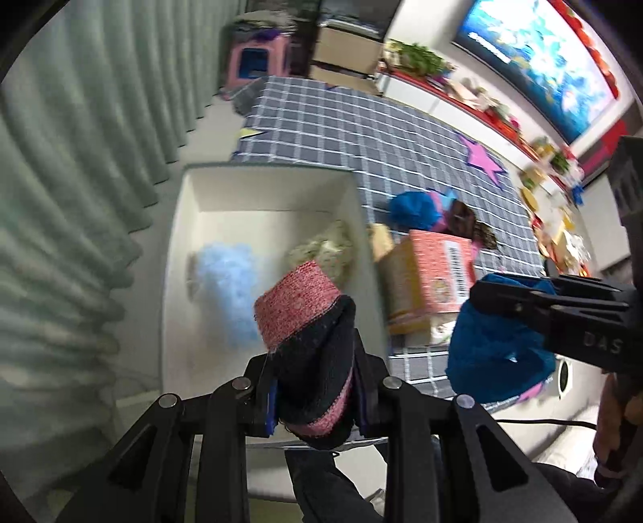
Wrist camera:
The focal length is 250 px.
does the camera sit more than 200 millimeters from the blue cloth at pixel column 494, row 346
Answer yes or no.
no
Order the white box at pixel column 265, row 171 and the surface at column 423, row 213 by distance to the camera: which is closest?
white box at pixel column 265, row 171
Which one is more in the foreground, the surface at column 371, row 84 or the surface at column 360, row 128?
surface at column 360, row 128
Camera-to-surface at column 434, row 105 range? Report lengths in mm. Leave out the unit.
1414
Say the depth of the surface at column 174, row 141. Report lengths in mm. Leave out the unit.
878
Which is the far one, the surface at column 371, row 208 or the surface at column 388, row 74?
surface at column 388, row 74
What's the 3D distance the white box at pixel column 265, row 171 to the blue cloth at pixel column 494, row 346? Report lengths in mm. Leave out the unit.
279
